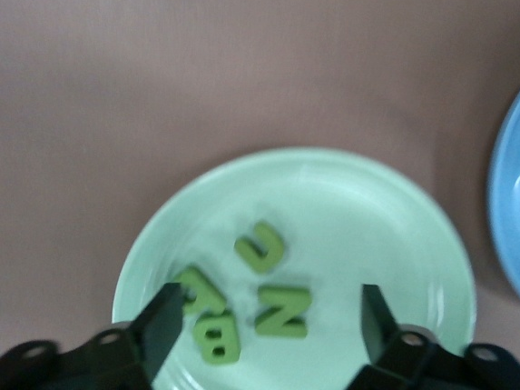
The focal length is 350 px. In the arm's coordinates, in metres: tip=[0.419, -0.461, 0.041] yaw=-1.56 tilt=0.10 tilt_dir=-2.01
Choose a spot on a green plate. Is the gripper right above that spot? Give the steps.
Green plate: pixel (356, 224)
Going straight down, the gripper lands at: (269, 272)
Offset right in the image ~ 0.050 m
Offset up in the image ~ 0.027 m
Image right, in the arm's axes = (cos(yaw), sin(yaw)) = (cos(-1.56), sin(-1.56)) = (0.011, -1.000)
Image up, in the arm's axes = (-sin(yaw), cos(yaw)) = (1.000, 0.011)
Move = offset right * image right + offset up * image up = 0.050 * (0.011, -1.000) + 0.027 * (1.000, 0.011) = (0.028, -0.050) m
Goal = tip + move = (0.419, -0.461) + (0.028, -0.050) = (0.447, -0.511) m
Distance to move = sqrt(0.028**2 + (-0.050)**2) = 0.057 m
Lined up (within 0.02 m)? 0.057 >= 0.02, so no
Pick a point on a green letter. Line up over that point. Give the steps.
Green letter: pixel (289, 301)
Going straight down, the gripper lands at: (269, 272)
Offset right in the image ~ 0.011 m
Offset up in the image ~ -0.014 m
Image right, in the arm's axes = (cos(yaw), sin(yaw)) = (cos(-1.56), sin(-1.56)) = (0.011, -1.000)
Image up, in the arm's axes = (-sin(yaw), cos(yaw)) = (1.000, 0.011)
Move = offset right * image right + offset up * image up = 0.011 * (0.011, -1.000) + (-0.014) * (1.000, 0.011) = (-0.014, -0.011) m
Goal = tip + move = (0.419, -0.461) + (-0.014, -0.011) = (0.405, -0.472) m
Distance to move = sqrt((-0.014)**2 + (-0.011)**2) = 0.018 m
Lined up before the move (within 0.02 m)? 0.018 < 0.02, so yes
